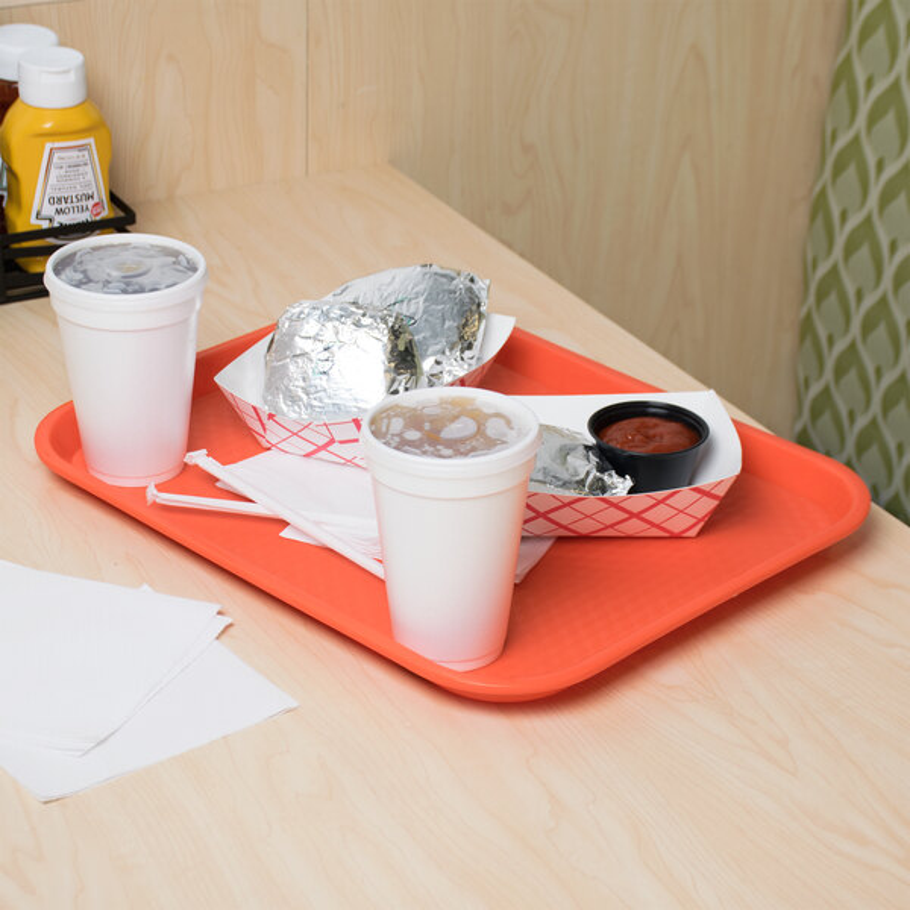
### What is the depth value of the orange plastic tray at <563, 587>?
~106.7 cm

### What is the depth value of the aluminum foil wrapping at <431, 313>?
~122.3 cm

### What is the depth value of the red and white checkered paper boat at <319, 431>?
~113.3 cm

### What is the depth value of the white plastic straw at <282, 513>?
~108.8 cm

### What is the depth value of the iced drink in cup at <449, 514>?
~94.4 cm

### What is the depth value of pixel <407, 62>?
~159.2 cm

